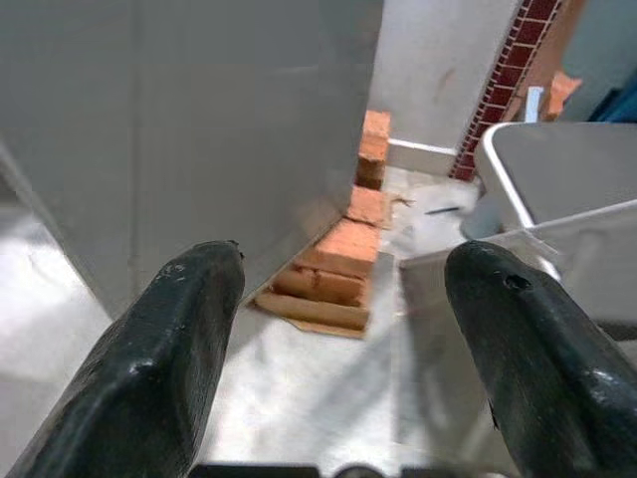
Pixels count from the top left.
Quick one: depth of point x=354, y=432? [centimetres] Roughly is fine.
74 centimetres

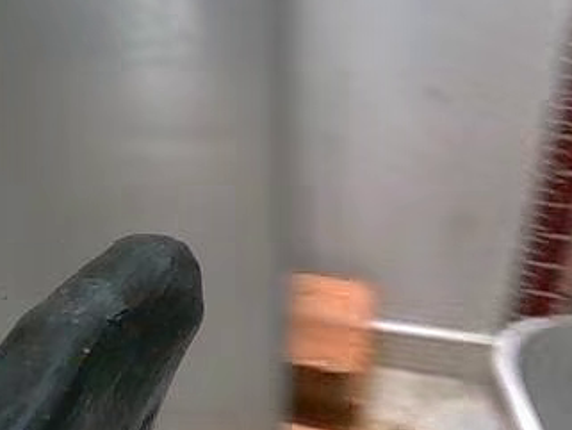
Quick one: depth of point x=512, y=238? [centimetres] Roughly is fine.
102 centimetres

